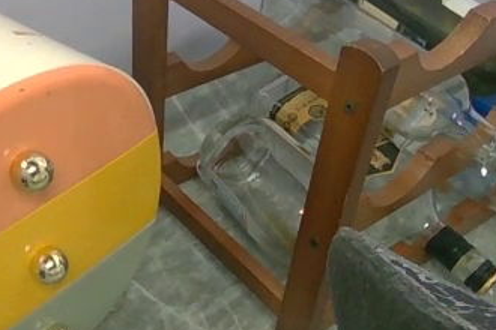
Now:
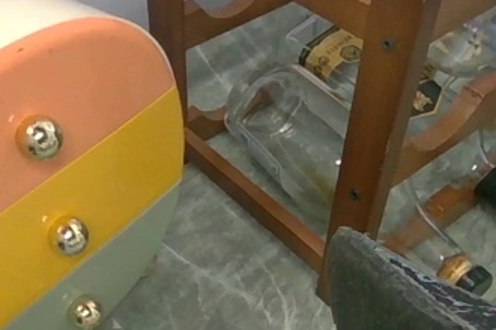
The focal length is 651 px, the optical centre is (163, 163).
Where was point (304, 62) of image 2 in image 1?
[274, 116]
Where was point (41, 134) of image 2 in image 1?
[34, 168]
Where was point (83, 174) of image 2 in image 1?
[67, 208]
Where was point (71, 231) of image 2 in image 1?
[52, 261]
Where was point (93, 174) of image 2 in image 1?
[76, 209]
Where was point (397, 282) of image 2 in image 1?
on the gripper
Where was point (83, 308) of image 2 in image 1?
out of view
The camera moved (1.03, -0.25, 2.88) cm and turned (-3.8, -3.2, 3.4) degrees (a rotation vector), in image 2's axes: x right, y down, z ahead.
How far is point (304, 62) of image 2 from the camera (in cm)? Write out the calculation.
Same point in image 1: (274, 116)
Lens distortion: small
Without the rotation = (274, 116) rotated by (3.8, 3.2, -3.4) degrees = (308, 64)
Parallax in x = 308 - 304 = 4 px, too small to triangulate
Estimated depth ~ 56.5 cm
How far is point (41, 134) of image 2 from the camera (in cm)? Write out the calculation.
Same point in image 1: (34, 168)
Lens distortion: small
Without the rotation = (34, 168) rotated by (3.8, 3.2, -3.4) degrees = (71, 131)
Parallax in x = 71 - 41 = 30 px
Pixels from centre = 71 - 163 = -92 px
Depth = (focal length * move right - pixels from centre * move ahead) / parallax = (651 * 1.03 - (-92) * 2.88) / 30 = (670.53 - (-264.96)) / 30 = 935.49 / 30 = 31.2 cm
